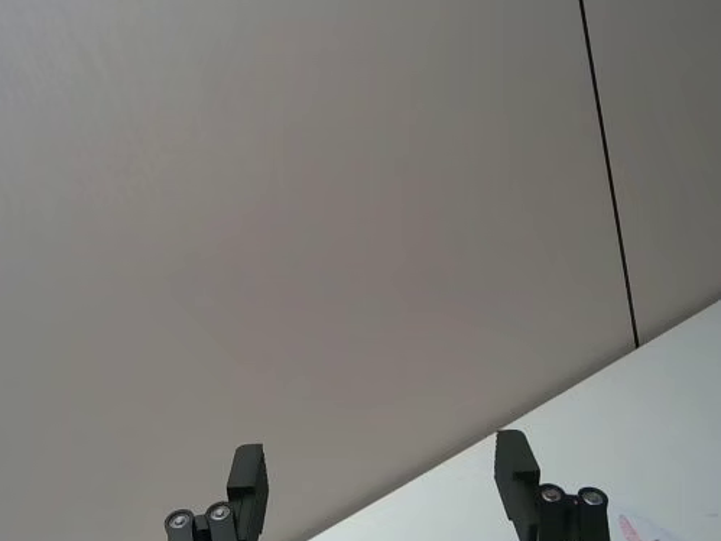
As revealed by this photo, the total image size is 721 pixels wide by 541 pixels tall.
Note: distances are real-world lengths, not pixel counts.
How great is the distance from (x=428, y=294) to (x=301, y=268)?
0.107m

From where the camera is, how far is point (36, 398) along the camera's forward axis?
1.053 feet

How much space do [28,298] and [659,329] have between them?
0.560 meters

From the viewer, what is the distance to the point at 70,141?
304mm

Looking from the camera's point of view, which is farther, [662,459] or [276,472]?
[276,472]

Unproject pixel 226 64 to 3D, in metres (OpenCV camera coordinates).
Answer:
(-0.080, -0.122, 0.334)

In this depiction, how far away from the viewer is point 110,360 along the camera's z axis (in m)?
0.336

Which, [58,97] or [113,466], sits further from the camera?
[113,466]

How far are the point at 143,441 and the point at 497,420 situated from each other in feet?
0.951

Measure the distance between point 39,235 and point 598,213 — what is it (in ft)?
1.443

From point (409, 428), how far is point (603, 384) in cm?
15.2

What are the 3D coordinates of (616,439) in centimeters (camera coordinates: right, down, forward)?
(17.3, 11.4, 38.5)

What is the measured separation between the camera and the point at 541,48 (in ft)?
1.458

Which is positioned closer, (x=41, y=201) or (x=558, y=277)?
(x=41, y=201)

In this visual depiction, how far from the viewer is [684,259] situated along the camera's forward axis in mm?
580

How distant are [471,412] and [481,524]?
0.434 ft

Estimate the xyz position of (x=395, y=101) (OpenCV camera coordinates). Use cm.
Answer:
(2.4, -11.5, 39.0)

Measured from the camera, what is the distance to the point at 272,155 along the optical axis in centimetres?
35.7

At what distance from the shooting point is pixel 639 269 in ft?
1.806

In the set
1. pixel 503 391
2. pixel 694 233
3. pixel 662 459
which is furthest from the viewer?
pixel 694 233

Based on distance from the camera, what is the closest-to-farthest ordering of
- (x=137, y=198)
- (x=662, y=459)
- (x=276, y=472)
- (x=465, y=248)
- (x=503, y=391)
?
(x=137, y=198) < (x=662, y=459) < (x=276, y=472) < (x=465, y=248) < (x=503, y=391)

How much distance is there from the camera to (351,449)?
42.6 centimetres

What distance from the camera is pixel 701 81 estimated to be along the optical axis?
54.3cm
